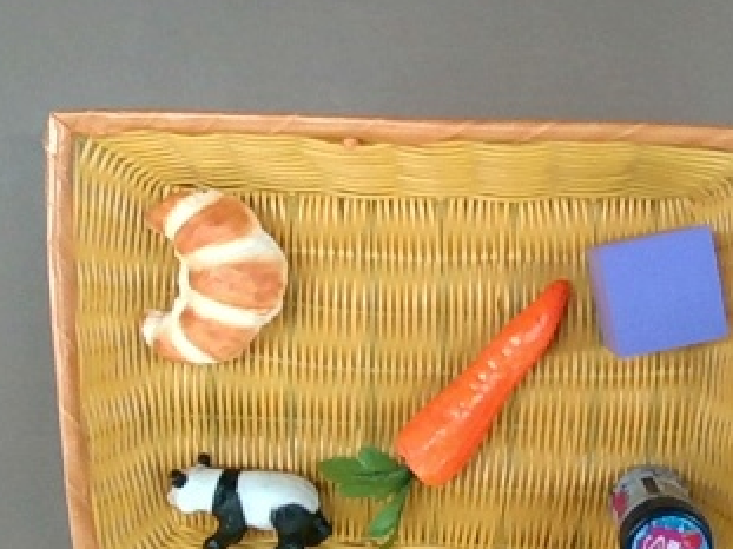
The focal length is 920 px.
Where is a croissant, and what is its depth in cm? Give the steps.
Pixel: (234, 269)
Edge pixels: (211, 362), (219, 194)
Size in pixels = sqrt((219 - 211)^2 + (362 - 194)^2) = 168 px
Physical size: about 9.3 cm
Distance from the camera = focal length * physical size / size in pixels = 920 * 9.3 / 168 = 50.9 cm
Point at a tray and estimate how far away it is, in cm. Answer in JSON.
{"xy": [423, 229], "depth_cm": 54.1}
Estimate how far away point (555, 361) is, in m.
0.544
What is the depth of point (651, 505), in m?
0.485
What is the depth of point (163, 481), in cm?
55.9
